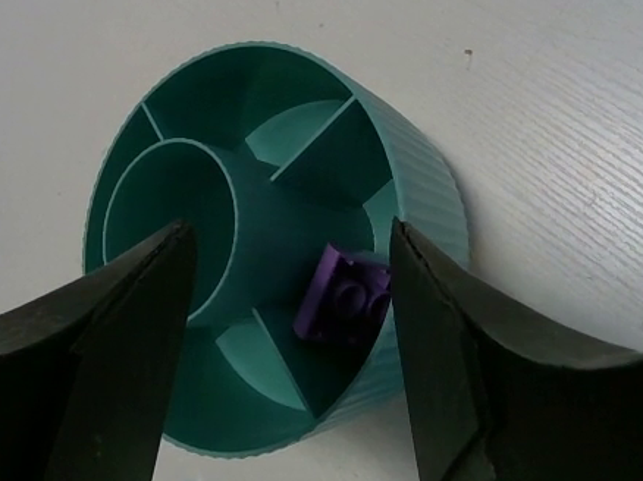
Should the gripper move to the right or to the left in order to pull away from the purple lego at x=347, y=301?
Left
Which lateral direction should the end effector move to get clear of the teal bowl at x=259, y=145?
Right
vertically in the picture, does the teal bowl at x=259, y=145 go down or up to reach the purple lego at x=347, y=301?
Down
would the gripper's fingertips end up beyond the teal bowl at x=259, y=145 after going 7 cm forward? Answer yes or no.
No
